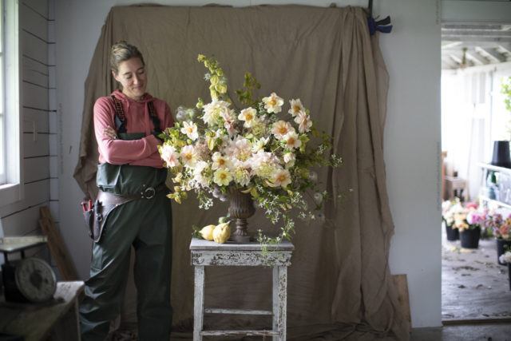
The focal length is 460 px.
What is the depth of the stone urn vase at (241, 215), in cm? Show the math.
Edges: (241, 191), (241, 243)
True size: about 28.5 cm
Apparent size = 243 - 191 = 52 px
Distance from the camera = focal length * true size / apparent size = 460 * 28.5 / 52 = 252.1 cm
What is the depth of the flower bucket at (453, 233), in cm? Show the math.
Edges: (451, 225), (451, 241)
True size: about 21.1 cm
Apparent size = 241 - 225 = 16 px
Distance from the camera = focal length * true size / apparent size = 460 * 21.1 / 16 = 606.6 cm
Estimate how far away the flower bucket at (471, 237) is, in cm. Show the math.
Edges: (470, 227), (470, 249)
True size: about 27.1 cm
Apparent size = 249 - 227 = 22 px
Distance from the camera = focal length * true size / apparent size = 460 * 27.1 / 22 = 566.6 cm
